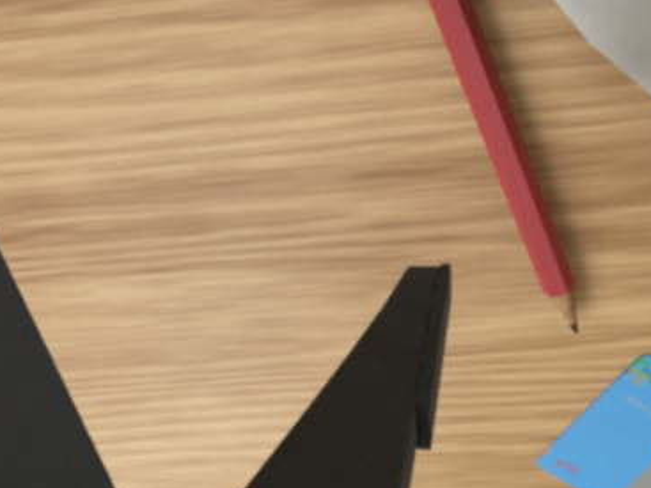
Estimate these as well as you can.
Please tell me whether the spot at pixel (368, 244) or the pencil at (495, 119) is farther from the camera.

Farther: the spot at pixel (368, 244)

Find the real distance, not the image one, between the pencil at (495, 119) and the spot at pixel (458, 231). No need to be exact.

I get 36 mm.

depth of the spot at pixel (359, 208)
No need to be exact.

Depth: 193 mm.

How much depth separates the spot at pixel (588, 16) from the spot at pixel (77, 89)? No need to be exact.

62 mm more distance.

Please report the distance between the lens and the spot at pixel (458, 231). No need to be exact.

189 mm, roughly.

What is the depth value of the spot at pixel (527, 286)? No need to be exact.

191 mm, roughly.

